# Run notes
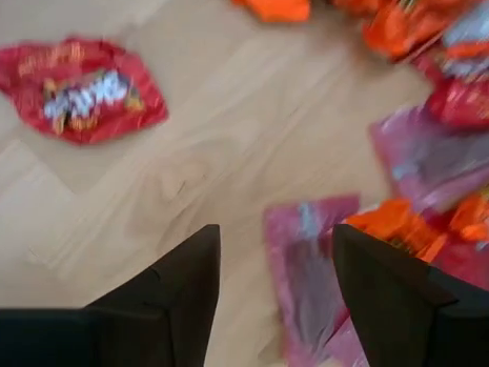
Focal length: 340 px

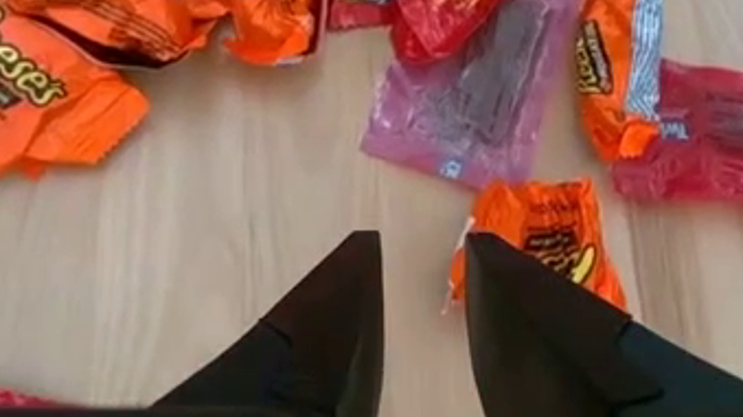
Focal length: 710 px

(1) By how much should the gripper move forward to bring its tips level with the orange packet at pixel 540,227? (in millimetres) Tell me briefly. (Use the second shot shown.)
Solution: Looks like 118 mm.
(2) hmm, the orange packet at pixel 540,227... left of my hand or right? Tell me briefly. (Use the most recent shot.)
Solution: Going by the photo, right.
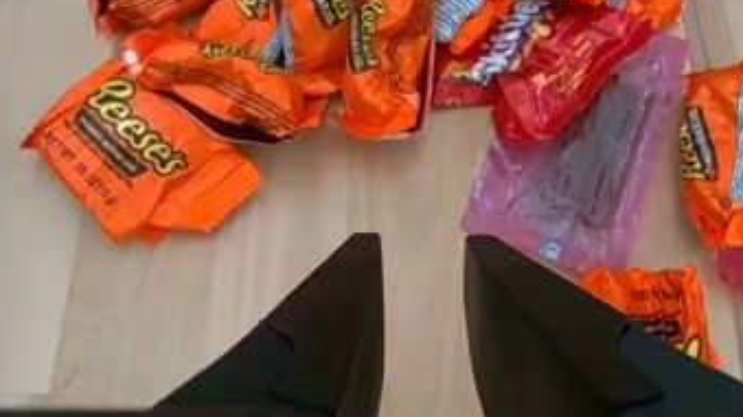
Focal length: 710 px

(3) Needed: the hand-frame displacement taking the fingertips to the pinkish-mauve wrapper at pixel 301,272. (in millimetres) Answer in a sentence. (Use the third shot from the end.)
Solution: The move is 25 mm right, 68 mm down and 81 mm forward.
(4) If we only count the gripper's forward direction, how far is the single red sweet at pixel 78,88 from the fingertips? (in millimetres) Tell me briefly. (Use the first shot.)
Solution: 84 mm from the fingertips.
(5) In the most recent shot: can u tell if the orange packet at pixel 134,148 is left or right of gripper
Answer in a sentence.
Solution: The answer is left.
